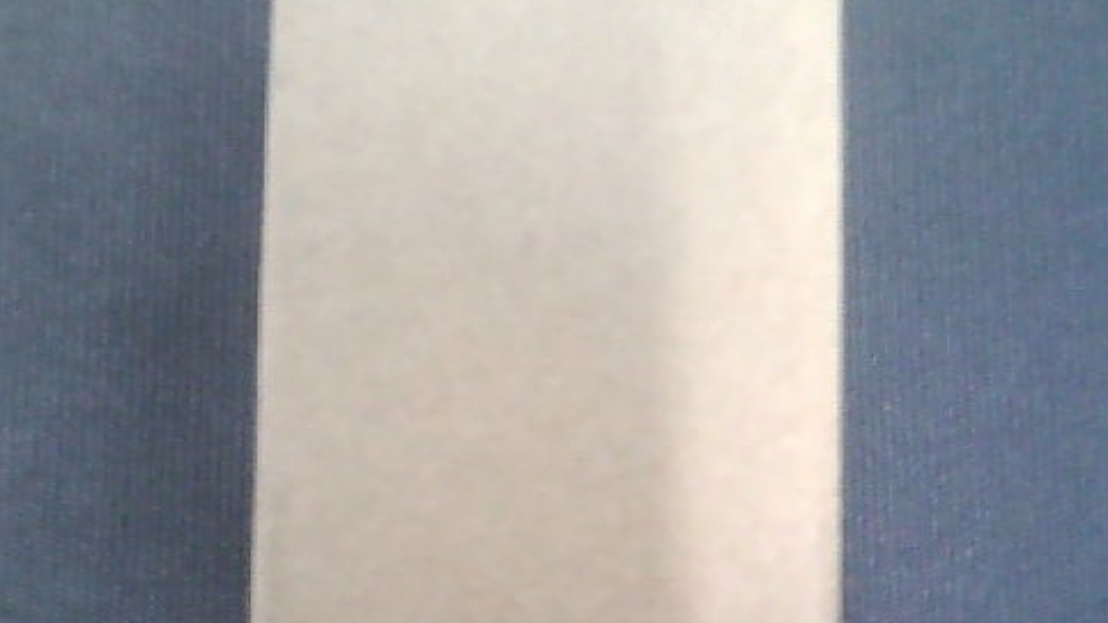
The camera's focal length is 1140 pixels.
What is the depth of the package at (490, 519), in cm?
10.7
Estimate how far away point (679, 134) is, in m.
0.111
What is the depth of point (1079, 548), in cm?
26.0
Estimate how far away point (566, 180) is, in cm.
11.0
